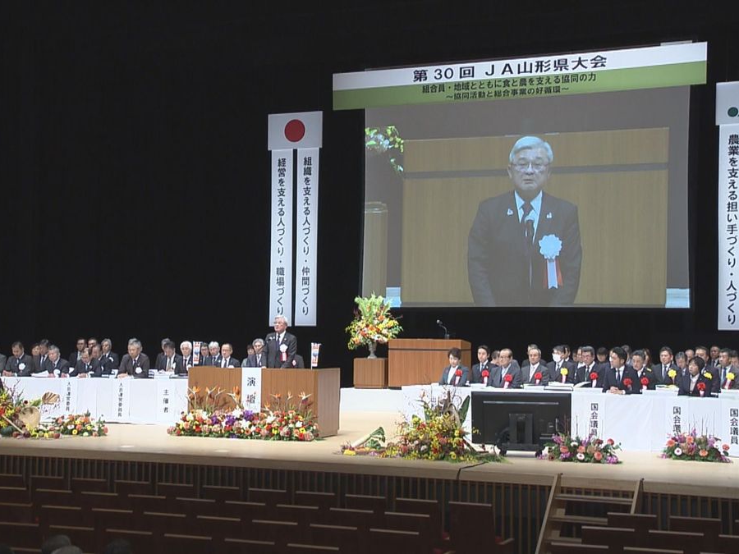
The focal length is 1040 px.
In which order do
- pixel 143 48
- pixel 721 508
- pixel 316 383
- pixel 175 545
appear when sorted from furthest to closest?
1. pixel 143 48
2. pixel 316 383
3. pixel 721 508
4. pixel 175 545

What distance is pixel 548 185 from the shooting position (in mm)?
14210

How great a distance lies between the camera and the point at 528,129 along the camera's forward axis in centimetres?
1441

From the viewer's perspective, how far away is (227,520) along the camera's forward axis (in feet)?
16.3

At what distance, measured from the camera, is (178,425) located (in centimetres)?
1032

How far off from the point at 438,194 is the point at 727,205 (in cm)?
391

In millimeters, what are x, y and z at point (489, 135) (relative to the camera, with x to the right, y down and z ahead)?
(1689, -1984, 14599)

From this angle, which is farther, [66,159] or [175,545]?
[66,159]

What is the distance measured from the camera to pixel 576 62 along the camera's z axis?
14144mm

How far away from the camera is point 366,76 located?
50.0ft

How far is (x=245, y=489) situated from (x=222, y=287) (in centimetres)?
888

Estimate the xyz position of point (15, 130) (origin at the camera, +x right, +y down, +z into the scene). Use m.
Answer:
(-5.17, -2.13, 15.10)

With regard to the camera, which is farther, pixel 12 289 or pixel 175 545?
pixel 12 289

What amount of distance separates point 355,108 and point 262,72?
1770 mm

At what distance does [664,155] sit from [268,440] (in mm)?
6991

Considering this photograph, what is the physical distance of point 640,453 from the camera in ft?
30.4

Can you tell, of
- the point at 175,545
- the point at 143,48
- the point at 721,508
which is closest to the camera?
the point at 175,545

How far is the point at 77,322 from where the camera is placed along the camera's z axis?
51.5 ft

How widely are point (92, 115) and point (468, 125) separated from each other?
18.8 ft

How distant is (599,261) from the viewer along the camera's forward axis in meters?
14.0

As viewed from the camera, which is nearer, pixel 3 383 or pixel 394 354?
pixel 3 383

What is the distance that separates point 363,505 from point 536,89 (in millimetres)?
9401

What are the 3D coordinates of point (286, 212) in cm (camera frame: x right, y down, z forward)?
(-125, -96, 1561)
